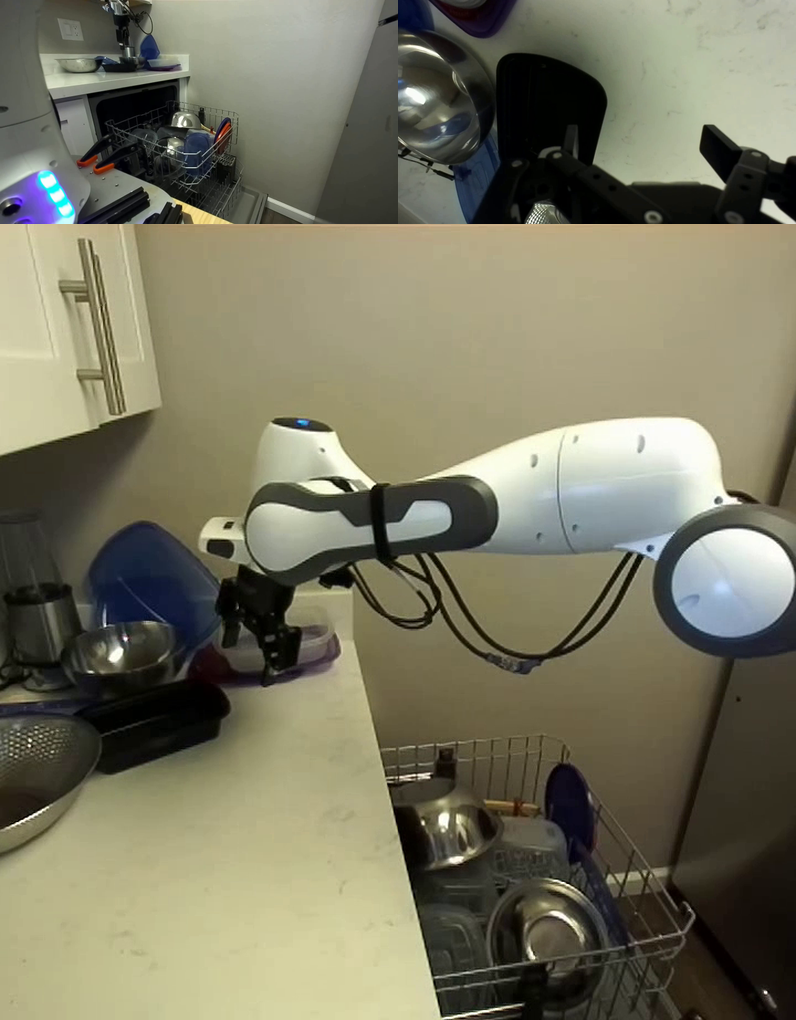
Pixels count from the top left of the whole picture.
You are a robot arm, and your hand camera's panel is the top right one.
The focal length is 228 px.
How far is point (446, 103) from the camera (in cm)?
35.5
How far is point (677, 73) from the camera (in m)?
0.280
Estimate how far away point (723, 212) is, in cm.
7.1
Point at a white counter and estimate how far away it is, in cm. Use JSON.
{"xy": [662, 78], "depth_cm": 28.8}
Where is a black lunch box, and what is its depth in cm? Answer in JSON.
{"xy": [550, 99], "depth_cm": 34.7}
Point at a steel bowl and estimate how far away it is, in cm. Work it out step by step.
Location: (441, 99)
Endpoints: (446, 38), (446, 164)
Size in pixels = 164 - 38 = 126 px
Real size ~ 18.5 cm
Distance = focal length * real size / size in pixels = 228 * 18.5 / 126 = 33.5 cm
